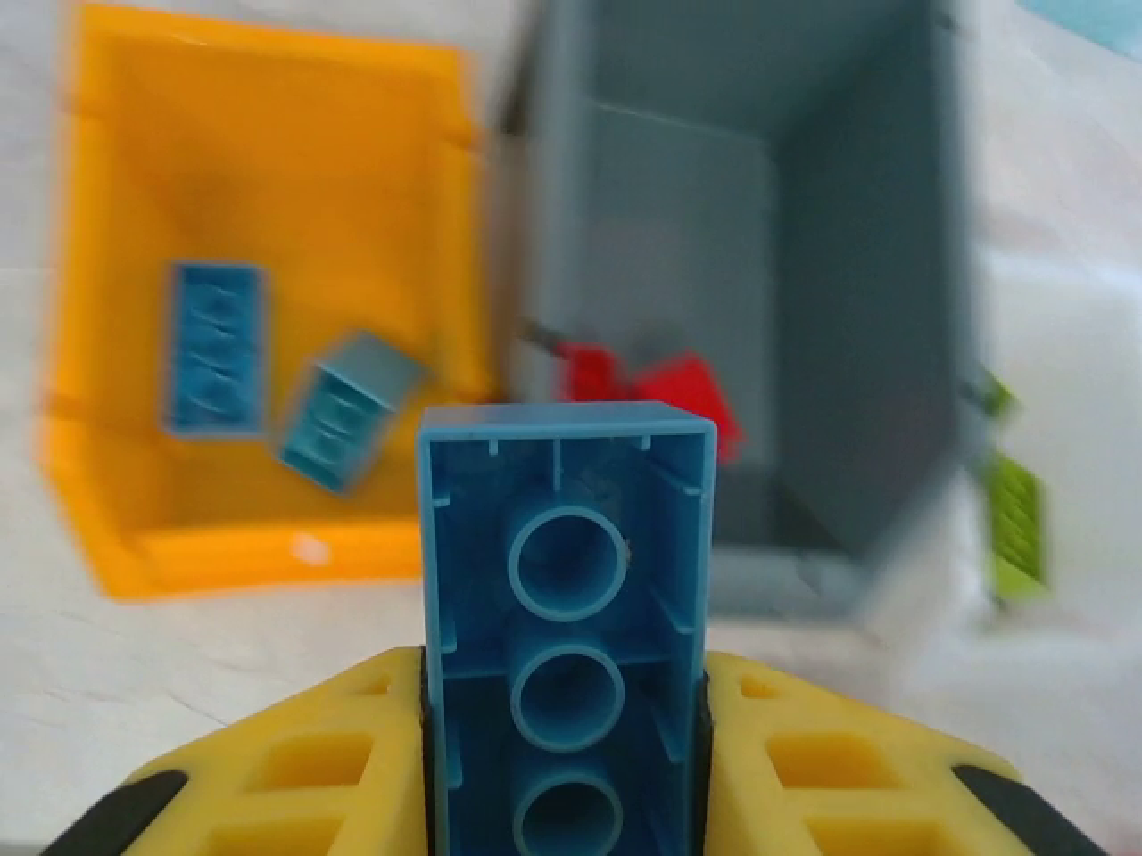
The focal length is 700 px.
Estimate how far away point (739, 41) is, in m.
0.29
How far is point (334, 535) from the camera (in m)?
0.23
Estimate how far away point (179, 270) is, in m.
0.25
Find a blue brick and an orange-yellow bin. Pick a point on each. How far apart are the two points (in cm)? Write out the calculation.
Blue brick: pixel (564, 512), depth ≈ 7.6 cm
Orange-yellow bin: pixel (307, 156), depth ≈ 27.1 cm
Difference across the image ≈ 15.2 cm
Depth difference = 27.1 − 7.6 = 19.5 cm
Total distance = √(difference across the image² + depth difference²) = √(15.2² + 19.5²) = 24.7 cm
